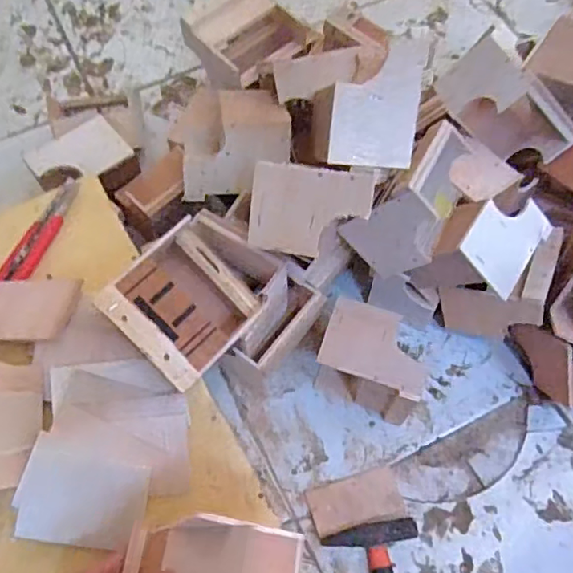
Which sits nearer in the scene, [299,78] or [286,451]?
[299,78]

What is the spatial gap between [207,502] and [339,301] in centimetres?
22.5

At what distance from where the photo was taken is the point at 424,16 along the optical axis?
0.86 m

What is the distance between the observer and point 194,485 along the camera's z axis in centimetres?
45.5

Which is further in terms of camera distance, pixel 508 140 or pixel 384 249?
pixel 508 140

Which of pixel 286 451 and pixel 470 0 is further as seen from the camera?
pixel 470 0

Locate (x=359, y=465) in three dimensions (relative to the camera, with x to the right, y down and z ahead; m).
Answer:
(0.076, 0.185, 0.591)

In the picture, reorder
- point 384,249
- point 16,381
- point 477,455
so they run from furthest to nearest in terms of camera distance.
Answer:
1. point 477,455
2. point 384,249
3. point 16,381

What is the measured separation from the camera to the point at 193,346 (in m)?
0.45

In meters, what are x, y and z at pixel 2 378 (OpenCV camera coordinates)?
(-0.221, 0.072, 0.446)

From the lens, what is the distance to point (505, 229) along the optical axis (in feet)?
1.74

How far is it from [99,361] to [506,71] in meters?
0.45

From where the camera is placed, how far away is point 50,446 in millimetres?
444

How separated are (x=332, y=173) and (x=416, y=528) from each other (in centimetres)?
35.7

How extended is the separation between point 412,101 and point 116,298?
0.934 ft

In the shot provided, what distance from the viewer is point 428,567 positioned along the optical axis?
0.55 metres

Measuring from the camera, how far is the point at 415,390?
53.0 centimetres

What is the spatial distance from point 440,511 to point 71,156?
54.6 centimetres

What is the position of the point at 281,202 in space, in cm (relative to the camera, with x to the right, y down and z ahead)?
(-0.4, -7.0, 47.8)

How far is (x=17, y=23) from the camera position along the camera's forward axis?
0.86 m

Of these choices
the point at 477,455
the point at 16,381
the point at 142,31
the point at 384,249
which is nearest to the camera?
the point at 16,381

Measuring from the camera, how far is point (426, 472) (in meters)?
0.59

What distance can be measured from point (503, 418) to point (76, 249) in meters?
0.47
